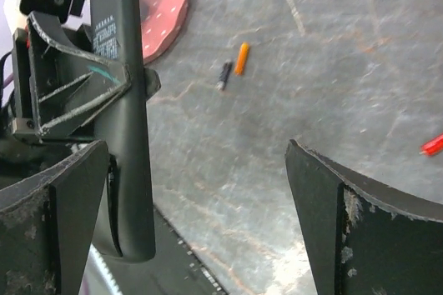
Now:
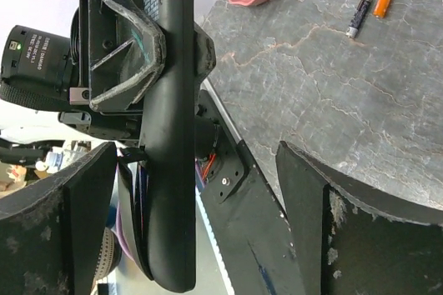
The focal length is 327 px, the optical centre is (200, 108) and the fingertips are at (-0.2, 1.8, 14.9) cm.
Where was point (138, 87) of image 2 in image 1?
[97, 108]
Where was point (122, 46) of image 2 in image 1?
[79, 78]
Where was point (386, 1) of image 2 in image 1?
[242, 63]
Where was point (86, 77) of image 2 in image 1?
[27, 111]
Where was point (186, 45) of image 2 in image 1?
[140, 74]
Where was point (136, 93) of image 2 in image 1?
[90, 115]
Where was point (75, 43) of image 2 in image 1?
out of view
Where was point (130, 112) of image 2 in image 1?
[68, 140]
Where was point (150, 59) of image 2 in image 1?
[120, 80]
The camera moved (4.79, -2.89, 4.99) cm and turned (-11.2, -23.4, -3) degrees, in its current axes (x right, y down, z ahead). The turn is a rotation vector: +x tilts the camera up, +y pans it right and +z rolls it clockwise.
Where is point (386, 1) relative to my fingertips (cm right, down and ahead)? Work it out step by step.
Match in image 1: (242, 63)
Lens distortion: small, but the point shifts too little to triangulate reliably
Depth ≈ 30.1 cm
Right of the camera ≈ 17.4 cm
Down from the camera ≈ -10.0 cm
From the fingertips = (right, down, depth) − fingertips = (17.4, -10.0, 30.1) − (-0.2, 1.8, 14.9) = (17.6, -11.8, 15.2) cm
Between the fingers? no
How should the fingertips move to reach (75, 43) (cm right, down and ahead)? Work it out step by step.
Match in image 1: out of view, so can't triangulate
Depth ≈ 25.0 cm
Right of the camera = (x − centre x) × depth ÷ focal length = (75 − 200) × 25.0 ÷ 327 = -9.6 cm
Down from the camera = (y − centre y) × depth ÷ focal length = (43 − 108) × 25.0 ÷ 327 = -5.0 cm
From the fingertips = (right, down, depth) − fingertips = (-9.6, -5.0, 25.0) − (-0.2, 1.8, 14.9) = (-9.4, -6.8, 10.1) cm
Between the fingers? no
